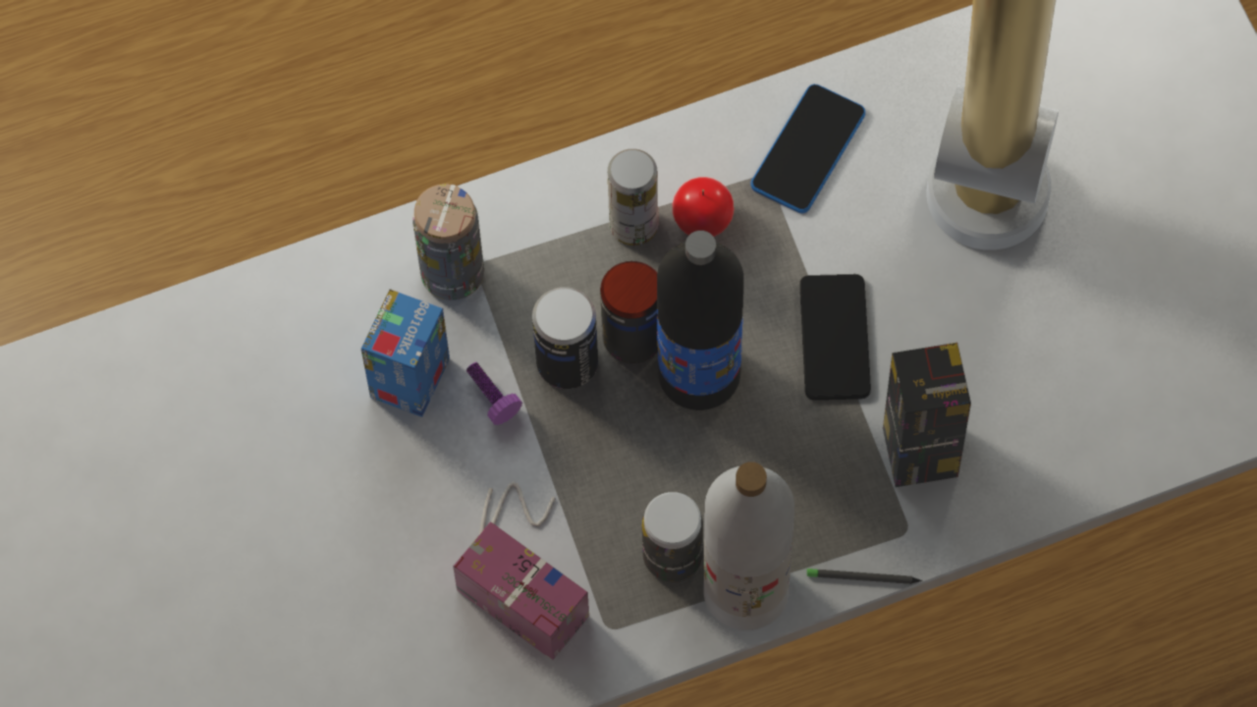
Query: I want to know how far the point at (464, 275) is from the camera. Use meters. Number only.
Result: 3.93
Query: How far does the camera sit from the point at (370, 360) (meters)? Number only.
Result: 3.84
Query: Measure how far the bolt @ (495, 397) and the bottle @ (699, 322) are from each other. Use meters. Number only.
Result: 0.29
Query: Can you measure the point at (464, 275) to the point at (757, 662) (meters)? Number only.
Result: 0.89
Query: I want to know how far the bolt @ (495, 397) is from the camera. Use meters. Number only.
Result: 3.90
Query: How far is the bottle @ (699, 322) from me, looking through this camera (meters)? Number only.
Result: 3.72
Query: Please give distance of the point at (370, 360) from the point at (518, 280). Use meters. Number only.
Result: 0.23
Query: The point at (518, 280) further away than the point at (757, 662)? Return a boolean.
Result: False
